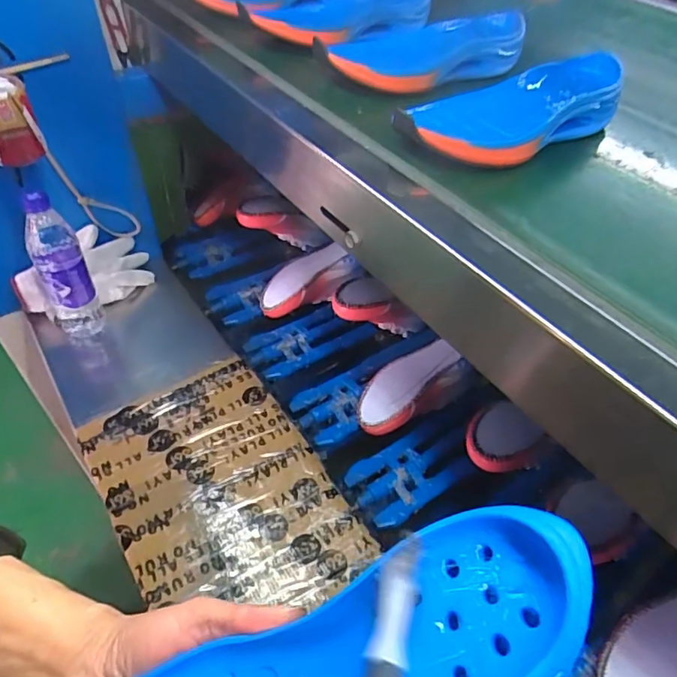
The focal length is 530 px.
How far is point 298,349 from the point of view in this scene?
32.88 inches

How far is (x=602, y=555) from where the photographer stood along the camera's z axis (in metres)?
0.535

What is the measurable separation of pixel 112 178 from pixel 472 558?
80.0cm

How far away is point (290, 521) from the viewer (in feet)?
2.026

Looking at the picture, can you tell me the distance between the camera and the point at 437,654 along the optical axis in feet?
0.739

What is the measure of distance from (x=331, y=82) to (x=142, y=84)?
0.342 m

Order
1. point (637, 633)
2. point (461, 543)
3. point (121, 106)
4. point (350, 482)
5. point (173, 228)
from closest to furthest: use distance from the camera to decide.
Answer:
1. point (461, 543)
2. point (637, 633)
3. point (350, 482)
4. point (121, 106)
5. point (173, 228)

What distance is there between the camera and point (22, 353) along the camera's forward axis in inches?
34.41

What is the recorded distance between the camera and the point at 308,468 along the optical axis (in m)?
0.666

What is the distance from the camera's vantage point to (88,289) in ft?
2.493

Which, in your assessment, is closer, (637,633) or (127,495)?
(637,633)

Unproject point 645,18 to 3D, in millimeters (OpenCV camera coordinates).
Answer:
(424, -442, 730)

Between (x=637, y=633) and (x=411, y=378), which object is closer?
(x=637, y=633)

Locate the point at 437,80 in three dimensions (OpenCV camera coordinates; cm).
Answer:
(10.2, -26.5, 54.3)

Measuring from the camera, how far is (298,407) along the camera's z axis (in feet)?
2.511

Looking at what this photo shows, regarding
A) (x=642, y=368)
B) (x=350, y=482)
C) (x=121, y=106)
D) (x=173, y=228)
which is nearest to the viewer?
(x=642, y=368)

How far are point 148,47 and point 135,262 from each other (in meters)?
0.320

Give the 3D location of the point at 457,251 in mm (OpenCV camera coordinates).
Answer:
(81, -59, 359)

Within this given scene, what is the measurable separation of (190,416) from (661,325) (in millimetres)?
567

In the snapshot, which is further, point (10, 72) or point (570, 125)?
point (10, 72)

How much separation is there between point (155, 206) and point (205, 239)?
14.4 centimetres

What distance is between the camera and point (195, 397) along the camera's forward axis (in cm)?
73.2

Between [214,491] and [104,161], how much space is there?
531 mm
